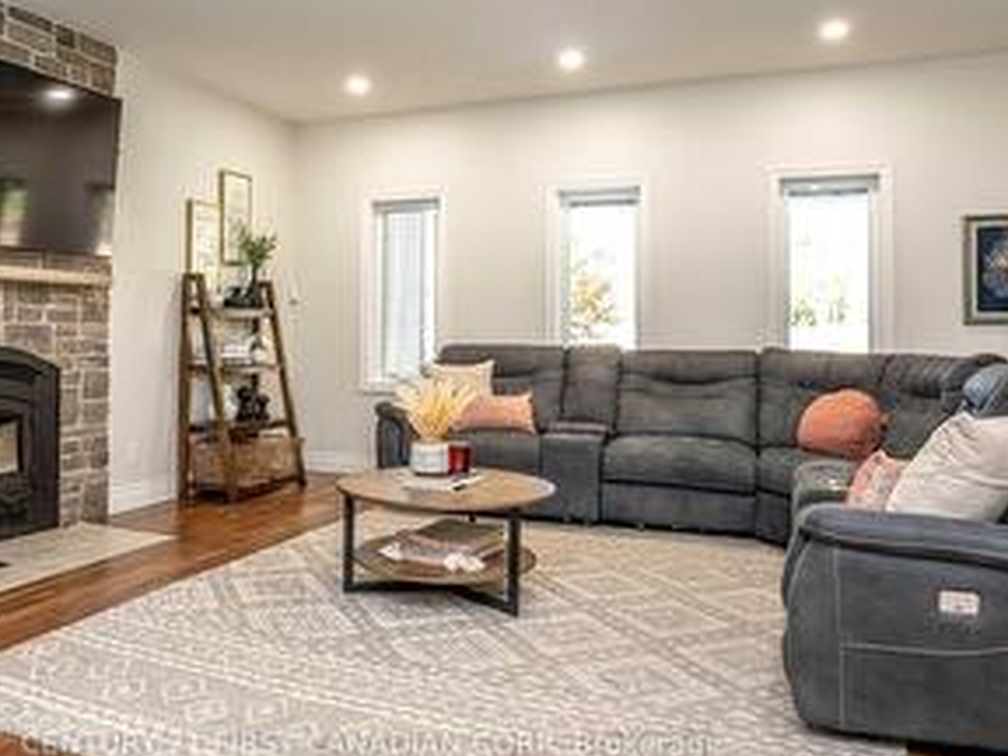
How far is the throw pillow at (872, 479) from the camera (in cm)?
313.6
